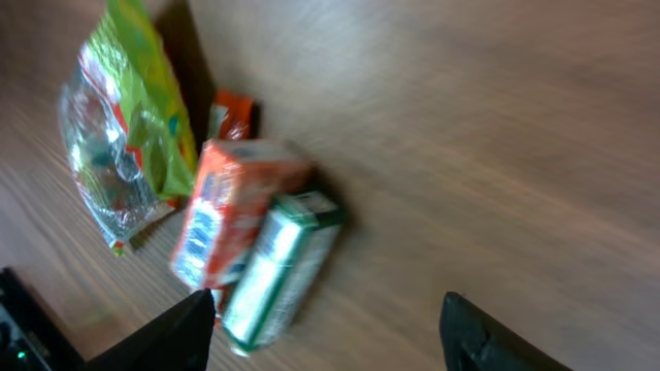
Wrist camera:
Depth to point (364, 137), please. A rough figure will do. Tell me briefly. Roughly 16 centimetres.
Depth to point (531, 254), please. A rough figure will do. Tell me briefly. Roughly 13 centimetres.
Depth to point (351, 308), please. A rough figure will do. Tell me briefly. Roughly 18 centimetres.
Depth to point (477, 257), please. A rough figure will do. Tell me briefly. Roughly 14 centimetres.
Depth to point (496, 300), please. A rough figure will do. Tell me briefly. Roughly 14 centimetres.
Depth to point (327, 20), please. A rough figure will do. Tell me briefly. Roughly 16 centimetres.
how far is point (531, 254) from point (364, 137) in real life
A rough figure will do. Tell me briefly. Around 9 centimetres, point to point.
